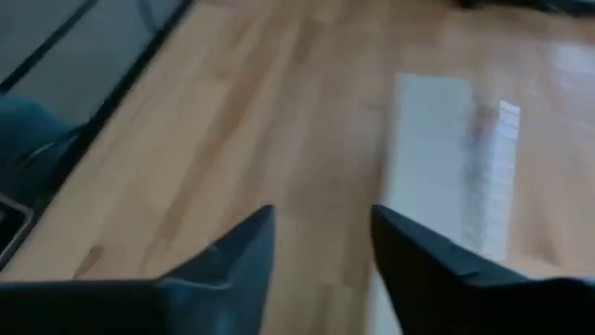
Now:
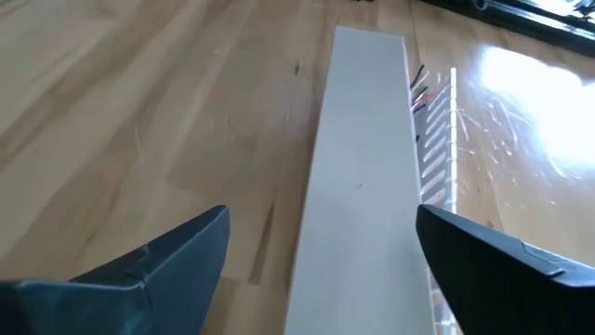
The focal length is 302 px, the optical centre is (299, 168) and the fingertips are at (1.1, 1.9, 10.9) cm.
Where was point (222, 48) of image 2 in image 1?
[307, 93]
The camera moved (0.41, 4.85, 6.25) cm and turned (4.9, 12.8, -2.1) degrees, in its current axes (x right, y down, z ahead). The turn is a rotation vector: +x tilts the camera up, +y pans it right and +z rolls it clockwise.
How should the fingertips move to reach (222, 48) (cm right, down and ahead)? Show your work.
Match in image 1: (307, 93)
Lens distortion: small
Corrected for the turn = (307, 93) rotated by (-4.9, -12.8, 2.1) degrees = (241, 118)
Disparity in y = 118 - 48 = 70 px
Pixels from centre = 118 - 168 = -50 px
Depth = (focal length * move down - pixels from centre * move ahead) / disparity = (302 * 4.85 - (-50) * 6.25) / 70 = (1464.7 - (-312.5)) / 70 = 1777.2 / 70 = 25.4 cm
Right of the camera = (x - centre x) * depth / focal length = (222 - 299) * 25.4 / 302 = -6.5 cm
Down from the camera = (y - centre y) * depth / focal length = (48 - 168) * 25.4 / 302 = -10.1 cm
Offset = (right, down, depth) - fingertips = (-6.5, -10.1, 25.4) - (1.1, 1.9, 10.9) = (-7.6, -12.0, 14.5) cm
Is that point where the fingertips would close? no
